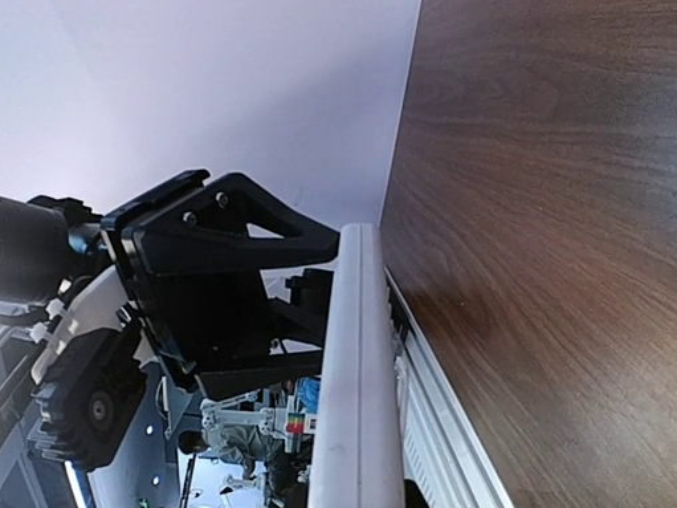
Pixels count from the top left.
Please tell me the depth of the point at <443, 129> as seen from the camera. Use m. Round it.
0.51 m.
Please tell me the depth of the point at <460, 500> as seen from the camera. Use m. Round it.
0.34 m.
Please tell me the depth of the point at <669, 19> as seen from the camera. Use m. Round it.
0.17 m.
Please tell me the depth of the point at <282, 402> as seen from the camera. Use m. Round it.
1.48 m.
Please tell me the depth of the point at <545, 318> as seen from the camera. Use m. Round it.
0.28 m.
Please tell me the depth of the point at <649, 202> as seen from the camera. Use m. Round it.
0.19 m.
